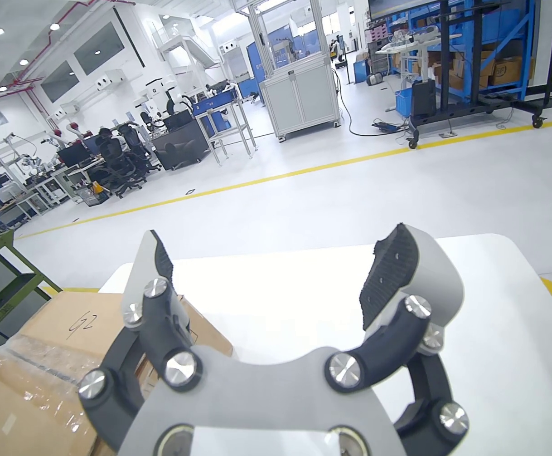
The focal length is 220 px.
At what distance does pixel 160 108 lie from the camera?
4.11 m

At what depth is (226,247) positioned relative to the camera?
1687mm

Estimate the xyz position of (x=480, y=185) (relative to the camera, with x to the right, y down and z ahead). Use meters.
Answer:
(1.304, -0.265, 1.339)

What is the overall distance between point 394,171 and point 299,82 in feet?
6.42

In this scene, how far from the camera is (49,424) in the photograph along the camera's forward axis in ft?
0.61

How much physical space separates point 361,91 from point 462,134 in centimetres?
330.3

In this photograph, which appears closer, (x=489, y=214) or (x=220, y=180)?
(x=489, y=214)

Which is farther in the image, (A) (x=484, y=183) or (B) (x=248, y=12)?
(B) (x=248, y=12)

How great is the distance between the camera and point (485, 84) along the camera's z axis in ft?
6.88

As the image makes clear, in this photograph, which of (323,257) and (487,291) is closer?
(487,291)

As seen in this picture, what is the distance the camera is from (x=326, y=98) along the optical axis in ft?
9.48

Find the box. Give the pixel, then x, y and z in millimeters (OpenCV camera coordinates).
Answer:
(50, 353), at (-303, 169, 261)

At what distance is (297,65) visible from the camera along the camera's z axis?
272.1 cm

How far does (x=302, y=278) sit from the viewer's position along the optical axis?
0.45m

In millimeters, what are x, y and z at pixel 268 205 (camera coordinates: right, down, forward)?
(-95, -196, 1978)

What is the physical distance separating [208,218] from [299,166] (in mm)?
1136

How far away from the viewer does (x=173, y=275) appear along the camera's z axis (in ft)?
1.95

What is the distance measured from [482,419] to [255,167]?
2.92m
